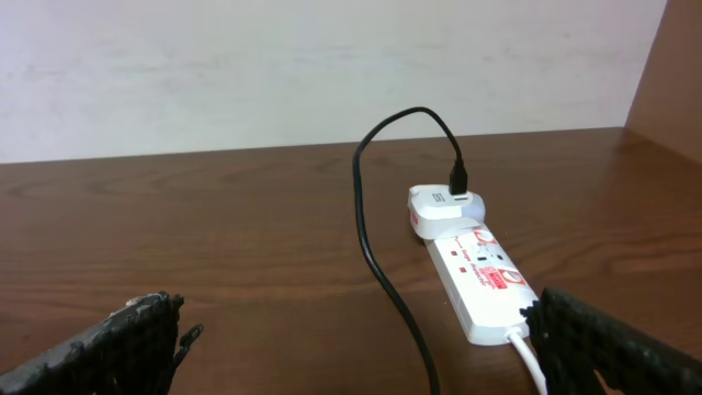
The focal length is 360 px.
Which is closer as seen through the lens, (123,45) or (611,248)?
(611,248)

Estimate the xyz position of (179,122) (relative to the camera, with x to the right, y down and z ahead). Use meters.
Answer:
(-0.278, -0.121, 0.586)

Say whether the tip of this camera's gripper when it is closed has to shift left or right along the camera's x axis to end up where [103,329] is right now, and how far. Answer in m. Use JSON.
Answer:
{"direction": "left", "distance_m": 0.050}

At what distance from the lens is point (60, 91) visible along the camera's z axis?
545 millimetres

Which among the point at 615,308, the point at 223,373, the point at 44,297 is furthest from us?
the point at 44,297

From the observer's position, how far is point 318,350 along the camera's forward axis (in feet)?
0.915

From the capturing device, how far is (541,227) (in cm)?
40.4

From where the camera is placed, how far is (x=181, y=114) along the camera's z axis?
57.9 cm

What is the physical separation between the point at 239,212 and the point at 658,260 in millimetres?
461

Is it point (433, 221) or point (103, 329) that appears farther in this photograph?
point (433, 221)

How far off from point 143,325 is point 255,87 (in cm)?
53.6

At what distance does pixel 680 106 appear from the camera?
1.790 ft

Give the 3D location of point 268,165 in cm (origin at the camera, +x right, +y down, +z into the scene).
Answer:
(-12.6, -4.8, 56.4)

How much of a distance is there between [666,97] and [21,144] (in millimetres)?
1054

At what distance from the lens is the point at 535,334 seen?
0.087 m

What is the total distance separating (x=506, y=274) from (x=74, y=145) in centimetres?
67.7

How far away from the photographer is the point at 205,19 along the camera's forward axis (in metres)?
0.512

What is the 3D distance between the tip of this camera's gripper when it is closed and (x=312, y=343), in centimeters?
20.9

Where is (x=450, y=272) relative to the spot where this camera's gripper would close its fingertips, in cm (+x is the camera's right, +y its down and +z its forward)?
(9.1, 3.3, 21.9)

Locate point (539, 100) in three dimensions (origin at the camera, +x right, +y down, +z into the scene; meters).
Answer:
(0.335, -0.167, 0.619)

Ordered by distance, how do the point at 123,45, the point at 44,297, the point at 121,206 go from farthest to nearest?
1. the point at 123,45
2. the point at 121,206
3. the point at 44,297

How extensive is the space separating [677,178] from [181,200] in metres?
0.683

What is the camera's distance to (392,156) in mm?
573

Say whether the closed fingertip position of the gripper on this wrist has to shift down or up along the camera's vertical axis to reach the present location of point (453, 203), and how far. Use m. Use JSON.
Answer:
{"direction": "up", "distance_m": 0.027}

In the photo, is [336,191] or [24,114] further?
[24,114]

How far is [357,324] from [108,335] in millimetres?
246

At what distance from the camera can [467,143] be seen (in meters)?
0.612
